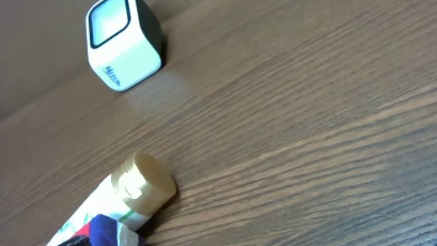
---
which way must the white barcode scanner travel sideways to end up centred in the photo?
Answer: Right
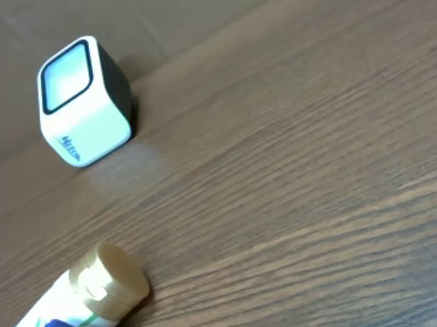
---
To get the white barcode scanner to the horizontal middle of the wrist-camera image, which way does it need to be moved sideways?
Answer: Right
